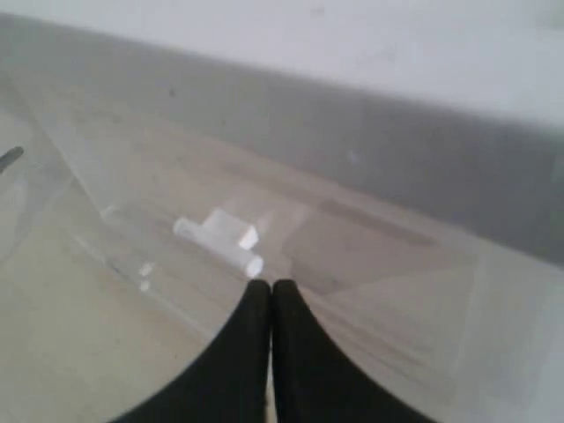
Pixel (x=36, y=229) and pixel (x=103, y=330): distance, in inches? 6.1 in
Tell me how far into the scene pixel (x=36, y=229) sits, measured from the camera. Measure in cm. 42.1 cm
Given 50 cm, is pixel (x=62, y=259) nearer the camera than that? yes
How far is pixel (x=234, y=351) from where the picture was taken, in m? 0.080 m
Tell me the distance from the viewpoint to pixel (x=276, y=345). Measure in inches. 3.6 in
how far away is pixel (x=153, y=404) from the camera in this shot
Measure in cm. 6.3 cm
